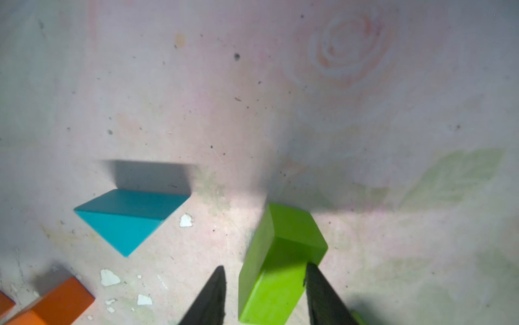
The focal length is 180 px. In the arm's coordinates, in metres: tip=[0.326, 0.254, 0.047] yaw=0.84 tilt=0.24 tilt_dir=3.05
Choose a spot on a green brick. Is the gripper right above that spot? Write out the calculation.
Green brick: pixel (289, 243)
Spot straight below the gripper: (261, 270)
Offset right in the picture ≈ 0.014 m
Offset up in the picture ≈ 0.018 m
Picture right, in the arm's axes = (cos(yaw), sin(yaw)) = (cos(0.84), sin(0.84)) = (0.667, 0.745)
Picture up, in the arm's axes = (-sin(yaw), cos(yaw)) = (-0.745, 0.667)
Move = offset right × picture right + offset up × picture up = 0.014 × (0.667, 0.745) + 0.018 × (-0.745, 0.667) = (-0.004, 0.022) m
Target = tip + move = (0.326, 0.254) + (-0.004, 0.022) = (0.322, 0.276) m
Distance to move = √((-0.004)² + 0.022²) = 0.022 m
Lined up (within 0.02 m)? 0.022 ≥ 0.02, so no
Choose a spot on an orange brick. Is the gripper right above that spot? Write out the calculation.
Orange brick: pixel (65, 302)
Spot straight below the gripper: (261, 270)
Offset right in the picture ≈ -0.172 m
Offset up in the picture ≈ -0.072 m
Picture right, in the arm's axes = (cos(yaw), sin(yaw)) = (cos(0.84), sin(0.84)) = (0.667, 0.745)
Picture up, in the arm's axes = (-sin(yaw), cos(yaw)) = (-0.745, 0.667)
Move = offset right × picture right + offset up × picture up = -0.172 × (0.667, 0.745) + (-0.072) × (-0.745, 0.667) = (-0.061, -0.176) m
Target = tip + move = (0.326, 0.254) + (-0.061, -0.176) = (0.265, 0.078) m
Distance to move = √((-0.061)² + (-0.176)²) = 0.186 m
Lined up (within 0.02 m)? 0.186 ≥ 0.02, so no
